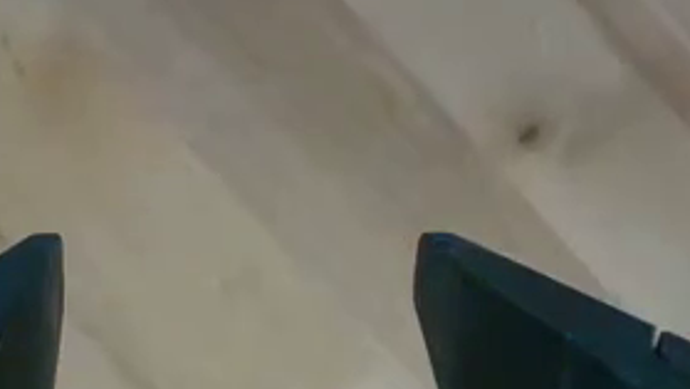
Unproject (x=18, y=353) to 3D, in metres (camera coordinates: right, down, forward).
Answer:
(-0.034, 0.017, 0.082)

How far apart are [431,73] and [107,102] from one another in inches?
2.60

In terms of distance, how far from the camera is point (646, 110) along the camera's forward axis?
17.4 cm

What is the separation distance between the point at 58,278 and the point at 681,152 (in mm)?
130

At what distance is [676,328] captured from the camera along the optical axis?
18.9 centimetres

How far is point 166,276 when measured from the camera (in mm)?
174

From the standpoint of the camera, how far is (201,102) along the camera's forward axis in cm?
16.4

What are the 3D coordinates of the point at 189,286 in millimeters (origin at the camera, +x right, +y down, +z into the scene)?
(-34, 20, 176)

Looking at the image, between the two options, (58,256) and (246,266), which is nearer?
(58,256)

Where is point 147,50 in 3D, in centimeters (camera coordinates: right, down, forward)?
(-4.0, -2.9, 15.9)

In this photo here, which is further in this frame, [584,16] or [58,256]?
[584,16]

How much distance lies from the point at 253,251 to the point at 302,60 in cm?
4.2

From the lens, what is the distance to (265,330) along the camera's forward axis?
181 mm

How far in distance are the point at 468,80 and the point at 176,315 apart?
0.079 meters

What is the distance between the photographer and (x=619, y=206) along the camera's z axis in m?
0.180

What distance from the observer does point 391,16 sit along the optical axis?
0.163 m

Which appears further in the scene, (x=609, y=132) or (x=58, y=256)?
(x=609, y=132)

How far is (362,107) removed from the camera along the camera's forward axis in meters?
0.168

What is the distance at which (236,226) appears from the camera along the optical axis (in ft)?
0.567

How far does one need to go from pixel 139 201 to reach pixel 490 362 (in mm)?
98

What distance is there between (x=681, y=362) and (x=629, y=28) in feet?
0.349
